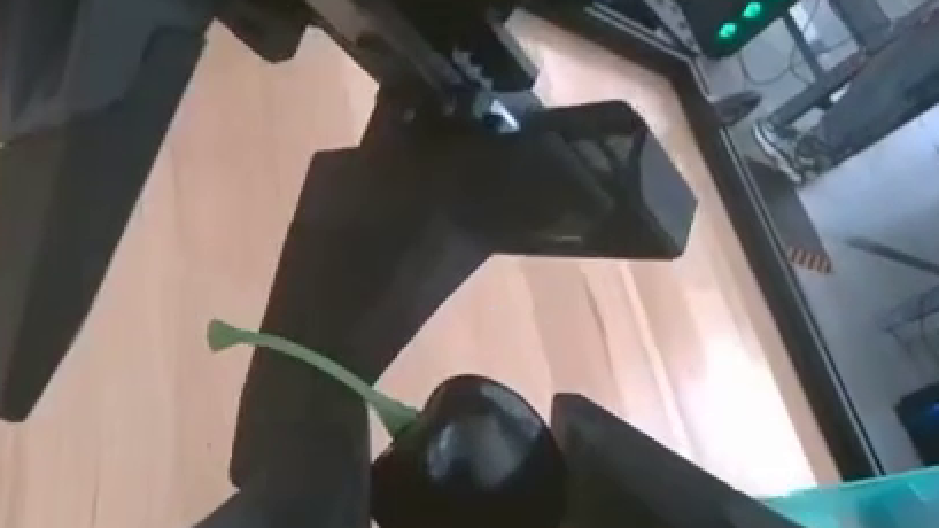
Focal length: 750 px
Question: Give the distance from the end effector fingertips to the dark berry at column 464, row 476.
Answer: 1.4 centimetres

